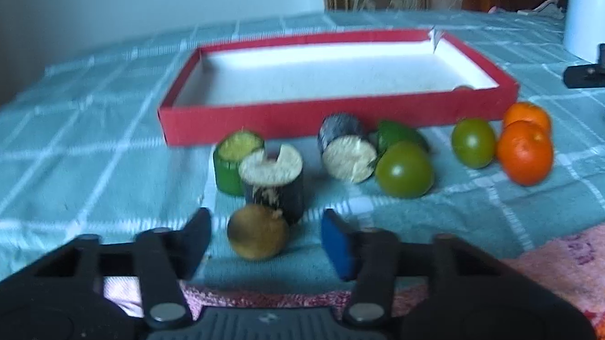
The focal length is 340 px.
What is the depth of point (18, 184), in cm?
23.4
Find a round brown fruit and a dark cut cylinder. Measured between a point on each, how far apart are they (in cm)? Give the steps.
Round brown fruit: pixel (257, 231), depth ≈ 15.4 cm
Dark cut cylinder: pixel (274, 184), depth ≈ 16.7 cm
Gap in the image plane ≈ 2.2 cm
Depth gap = 16.7 − 15.4 = 1.3 cm
Total distance = √(gap in the image plane² + depth gap²) = √(2.2² + 1.3²) = 2.6 cm
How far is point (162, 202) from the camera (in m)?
0.208
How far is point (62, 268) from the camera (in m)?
0.077
